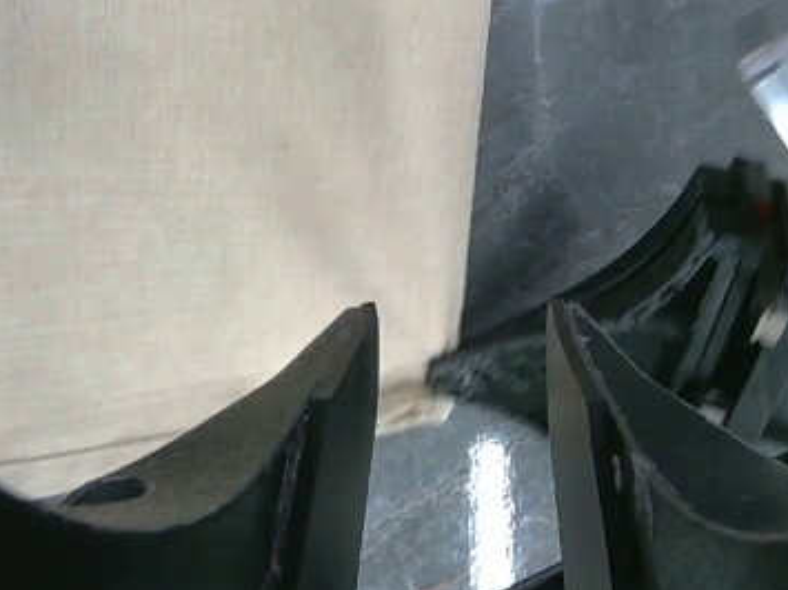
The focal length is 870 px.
### gripper to the napkin at (125, 56): go left or go right?
left

### Robot self-check: advance 200 millimetres in gripper direction; still short of the napkin at (125, 56)?
nope

